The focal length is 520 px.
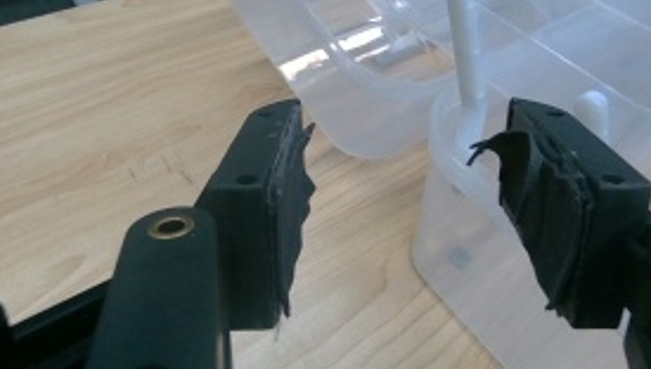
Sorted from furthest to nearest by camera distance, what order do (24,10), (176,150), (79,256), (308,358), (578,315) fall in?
(24,10)
(176,150)
(79,256)
(308,358)
(578,315)

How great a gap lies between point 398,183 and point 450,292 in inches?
3.14

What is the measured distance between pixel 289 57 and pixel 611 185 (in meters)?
0.243

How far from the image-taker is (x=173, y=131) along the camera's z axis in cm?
34.9

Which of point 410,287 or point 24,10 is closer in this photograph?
point 410,287

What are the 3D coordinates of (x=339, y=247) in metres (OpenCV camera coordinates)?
(0.009, 0.035, 0.293)

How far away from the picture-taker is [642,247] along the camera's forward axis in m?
0.076

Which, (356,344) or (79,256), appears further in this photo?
(79,256)

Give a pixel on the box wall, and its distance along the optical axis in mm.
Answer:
(375, 114), 268 mm

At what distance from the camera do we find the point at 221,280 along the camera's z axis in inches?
2.78

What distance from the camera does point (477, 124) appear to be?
203 millimetres

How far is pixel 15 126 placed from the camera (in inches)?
13.73

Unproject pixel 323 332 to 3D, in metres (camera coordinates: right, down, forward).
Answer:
(-0.001, 0.073, 0.261)

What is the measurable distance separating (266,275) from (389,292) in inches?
7.82

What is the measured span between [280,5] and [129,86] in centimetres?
15.4

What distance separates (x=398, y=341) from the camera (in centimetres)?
25.7

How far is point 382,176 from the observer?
32.7cm

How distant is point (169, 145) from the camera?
34.1 cm
